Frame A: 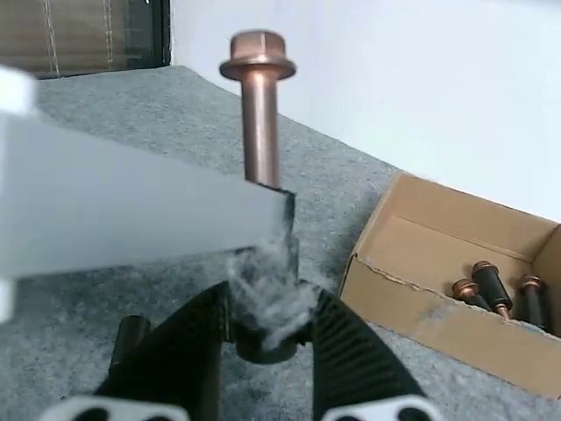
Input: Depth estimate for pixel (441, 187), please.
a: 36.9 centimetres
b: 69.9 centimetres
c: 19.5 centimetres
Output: a
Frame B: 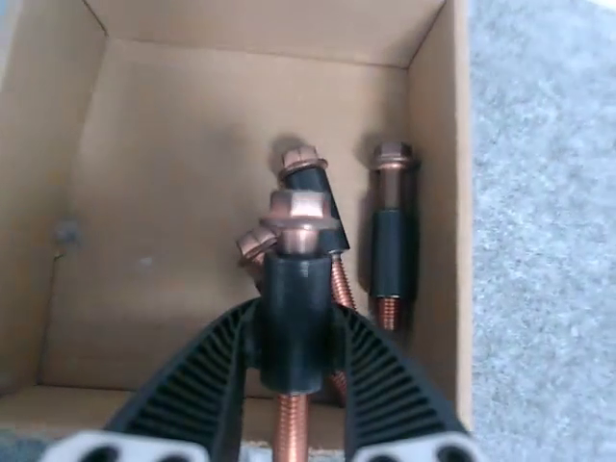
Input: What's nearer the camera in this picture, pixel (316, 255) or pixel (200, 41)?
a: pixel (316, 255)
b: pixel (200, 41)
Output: a
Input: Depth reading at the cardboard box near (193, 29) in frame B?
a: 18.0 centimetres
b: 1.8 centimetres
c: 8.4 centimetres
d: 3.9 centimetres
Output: a
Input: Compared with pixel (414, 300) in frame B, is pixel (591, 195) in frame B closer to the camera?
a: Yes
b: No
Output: b
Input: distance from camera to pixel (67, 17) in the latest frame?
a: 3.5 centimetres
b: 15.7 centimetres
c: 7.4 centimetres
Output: b
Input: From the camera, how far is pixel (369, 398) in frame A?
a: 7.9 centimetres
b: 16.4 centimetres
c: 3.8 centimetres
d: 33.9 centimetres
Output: a
